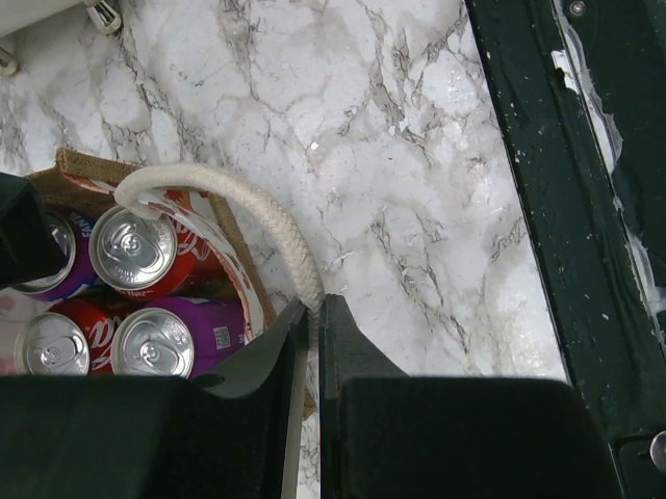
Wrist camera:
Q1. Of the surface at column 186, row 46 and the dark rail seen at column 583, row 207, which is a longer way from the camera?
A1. surface at column 186, row 46

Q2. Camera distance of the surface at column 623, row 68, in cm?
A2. 31.2

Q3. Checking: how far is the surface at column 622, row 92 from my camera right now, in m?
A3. 0.310

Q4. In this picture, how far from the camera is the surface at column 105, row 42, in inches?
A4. 16.1

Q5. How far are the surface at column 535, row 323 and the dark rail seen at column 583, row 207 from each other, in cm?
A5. 9.6

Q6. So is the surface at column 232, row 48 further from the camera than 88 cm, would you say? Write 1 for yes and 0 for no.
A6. 0

